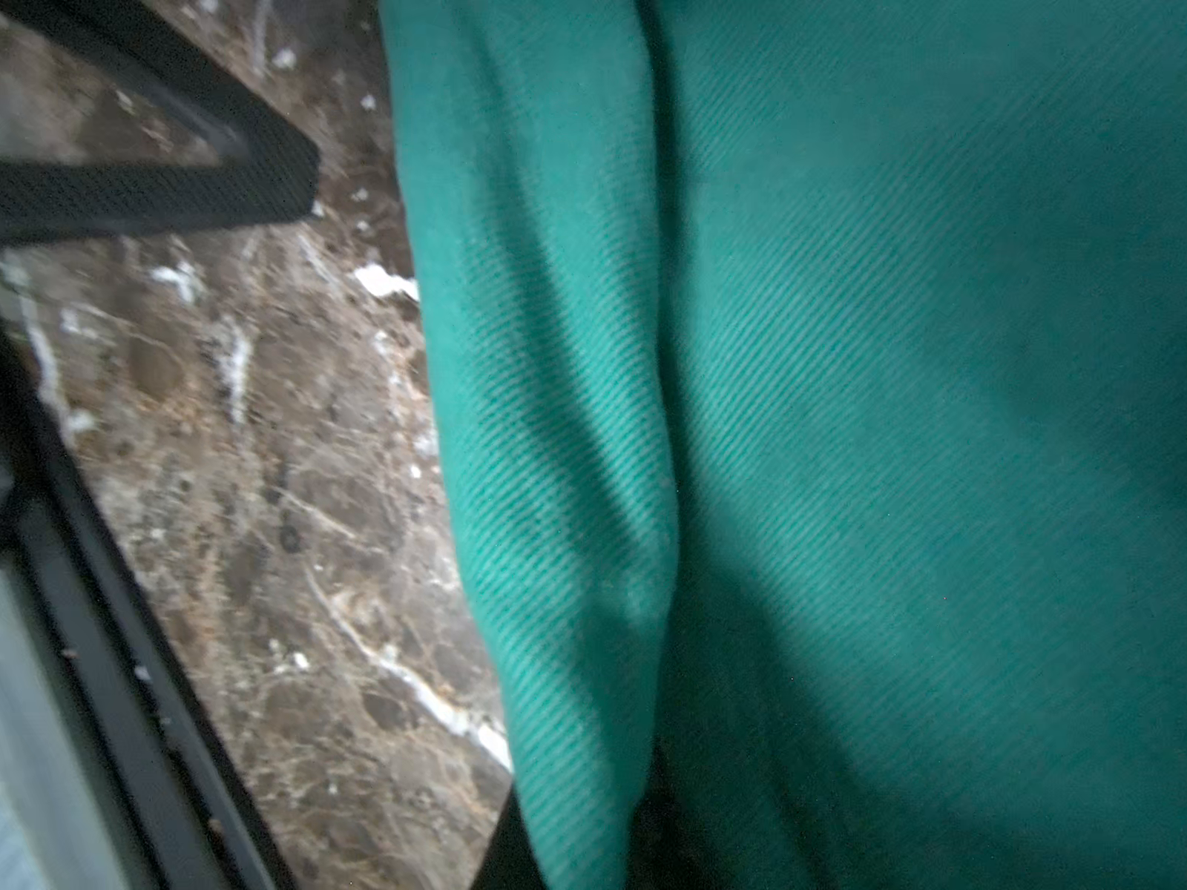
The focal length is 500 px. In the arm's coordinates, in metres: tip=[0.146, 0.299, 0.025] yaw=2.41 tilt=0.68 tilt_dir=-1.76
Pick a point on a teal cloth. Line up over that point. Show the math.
Teal cloth: pixel (861, 279)
Where the gripper would land: (618, 703)
Error right in the picture: about 0.050 m
Error up in the picture: about 0.077 m
Picture right, in the arm's axes = (cos(yaw), sin(yaw)) = (cos(2.41), sin(2.41)) = (-0.744, 0.668)
Picture up, in the arm's axes = (-sin(yaw), cos(yaw)) = (-0.668, -0.744)
Move = error right * picture right + error up * picture up = 0.050 * (-0.744, 0.668) + 0.077 * (-0.668, -0.744) = (-0.089, -0.024) m
Target = tip + move = (0.146, 0.299) + (-0.089, -0.024) = (0.057, 0.275) m
Length of the move = sqrt((-0.089)^2 + (-0.024)^2) = 0.092 m
Lined up before the move (within 0.02 m)? 0.092 >= 0.02, so no
